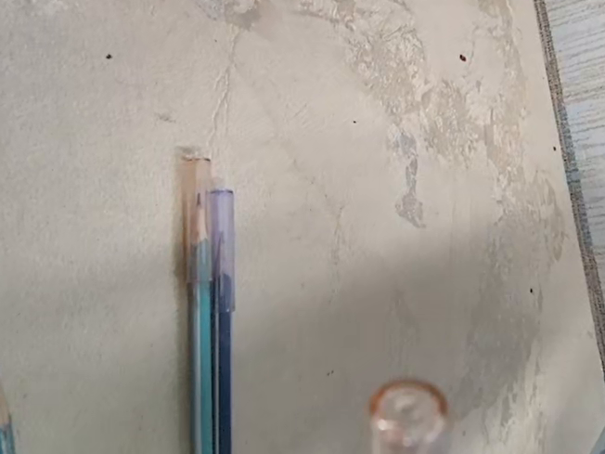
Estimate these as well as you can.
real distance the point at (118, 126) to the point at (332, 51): 14.7 cm.
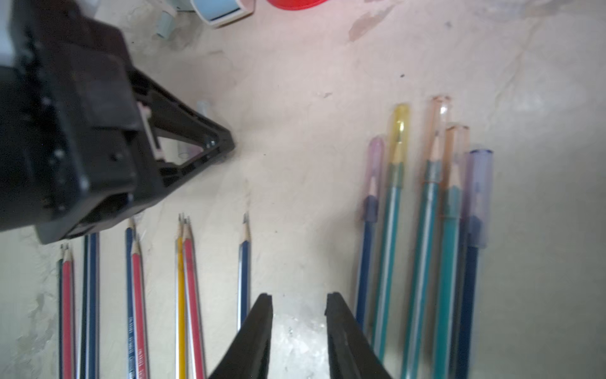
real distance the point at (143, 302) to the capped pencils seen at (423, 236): 22.0 cm.
